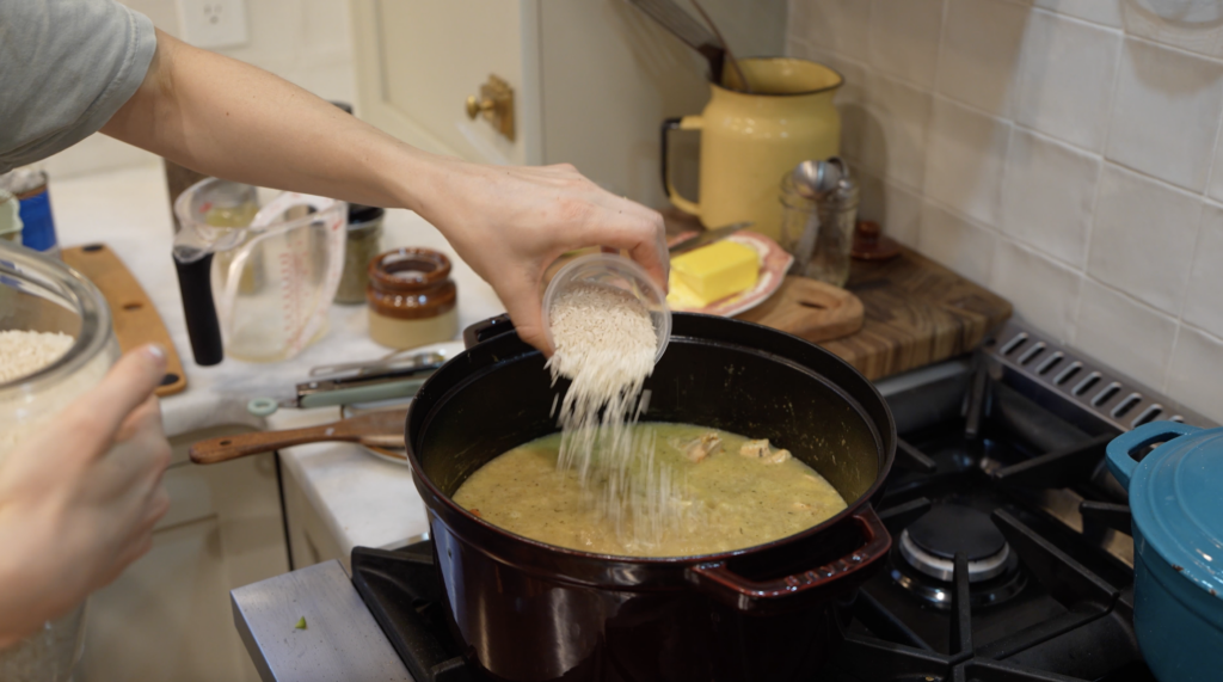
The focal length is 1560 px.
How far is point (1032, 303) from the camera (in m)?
1.497
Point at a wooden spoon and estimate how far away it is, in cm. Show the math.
Position in the image: (321, 432)
Opposite edges: (190, 453), (405, 421)
Apparent size = √((405 - 190)² + (453 - 421)²) = 217 px
Real size ≈ 18.4 cm
Distance = focal length · real size / apparent size = 1560 · 18.4 / 217 = 132.3 cm
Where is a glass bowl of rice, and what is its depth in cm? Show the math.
Position in the image: (615, 280)
Opposite edges: (553, 276), (669, 308)
Apparent size = √((669 - 553)² + (308 - 276)²) = 120 px
Real size ≈ 9.2 cm
Distance = focal length · real size / apparent size = 1560 · 9.2 / 120 = 119.6 cm
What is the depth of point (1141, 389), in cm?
139.1
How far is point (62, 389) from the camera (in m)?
0.906
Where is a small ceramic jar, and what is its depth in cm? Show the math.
Position in the image: (411, 299)
Opposite edges: (406, 249), (416, 346)
Apparent size = √((416 - 406)² + (346 - 249)²) = 98 px
Real size ≈ 9.5 cm
Distance = focal length · real size / apparent size = 1560 · 9.5 / 98 = 151.2 cm
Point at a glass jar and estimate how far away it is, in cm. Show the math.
Position in the image: (827, 227)
Opposite edges: (788, 173), (828, 282)
Apparent size = √((828 - 788)² + (282 - 173)²) = 116 px
Real size ≈ 11.4 cm
Distance = focal length · real size / apparent size = 1560 · 11.4 / 116 = 153.3 cm
